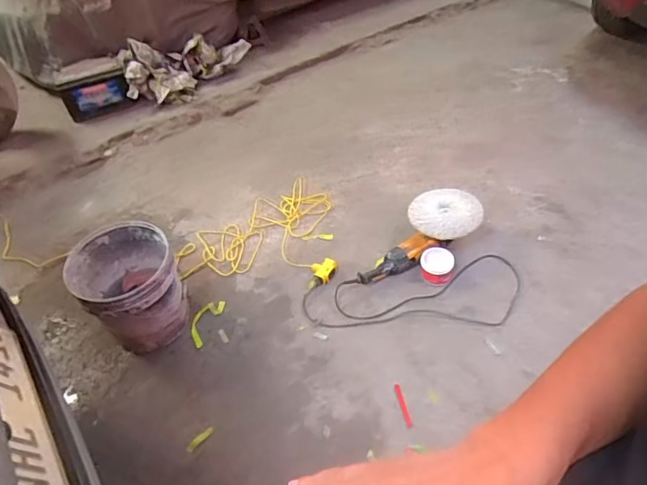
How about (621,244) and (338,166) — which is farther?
(338,166)

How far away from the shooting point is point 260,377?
4.801 ft

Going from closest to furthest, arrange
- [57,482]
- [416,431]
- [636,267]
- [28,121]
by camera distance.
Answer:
1. [57,482]
2. [416,431]
3. [636,267]
4. [28,121]

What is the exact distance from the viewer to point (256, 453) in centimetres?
132.7

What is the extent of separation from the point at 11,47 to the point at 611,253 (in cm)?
268.1

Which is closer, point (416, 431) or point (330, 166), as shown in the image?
point (416, 431)

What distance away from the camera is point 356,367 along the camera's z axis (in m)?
1.474

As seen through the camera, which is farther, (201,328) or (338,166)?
(338,166)

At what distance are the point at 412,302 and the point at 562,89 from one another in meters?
1.568

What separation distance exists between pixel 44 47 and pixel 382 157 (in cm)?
158.2

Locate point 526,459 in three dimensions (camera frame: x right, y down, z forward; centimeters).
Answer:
(12.1, 13.0, 29.3)

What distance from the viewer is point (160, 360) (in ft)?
5.010

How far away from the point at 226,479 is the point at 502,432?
1149 mm

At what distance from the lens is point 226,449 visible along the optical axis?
132.9cm

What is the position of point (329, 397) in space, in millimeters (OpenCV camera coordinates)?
(18, 450, 1421)

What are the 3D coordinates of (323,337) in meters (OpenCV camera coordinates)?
(0.001, 0.300, 1.547)

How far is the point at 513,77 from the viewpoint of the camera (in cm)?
253.8

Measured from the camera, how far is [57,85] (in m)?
2.103

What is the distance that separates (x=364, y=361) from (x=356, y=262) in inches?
15.82

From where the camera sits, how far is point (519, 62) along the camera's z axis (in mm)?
2587

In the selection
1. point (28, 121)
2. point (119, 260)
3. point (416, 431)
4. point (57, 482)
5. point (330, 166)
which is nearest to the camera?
point (57, 482)

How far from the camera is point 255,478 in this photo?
1.290 meters

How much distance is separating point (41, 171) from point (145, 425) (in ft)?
4.004
